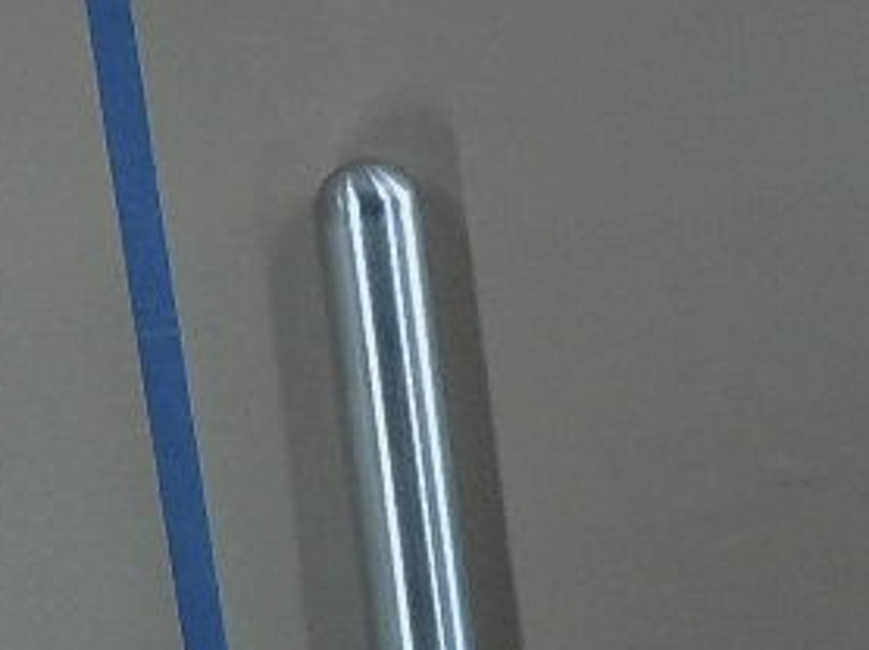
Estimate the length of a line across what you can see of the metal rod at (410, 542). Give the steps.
Actual size ≈ 2.2 cm
Endpoints: (365, 548), (458, 536)
Size in the image = √((458 - 365)² + (548 - 536)²) = 94 px
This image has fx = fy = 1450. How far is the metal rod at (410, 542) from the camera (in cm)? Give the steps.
Distance from the camera = focal length × actual size / size in the image = 1450 × 2.2 / 94 = 33.9 cm
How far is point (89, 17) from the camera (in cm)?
32.5
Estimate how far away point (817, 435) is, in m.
0.348
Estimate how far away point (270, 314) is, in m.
0.334
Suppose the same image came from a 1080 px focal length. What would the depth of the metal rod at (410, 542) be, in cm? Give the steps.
Distance from the camera = focal length × actual size / size in the image = 1080 × 2.2 / 94 = 25.3 cm
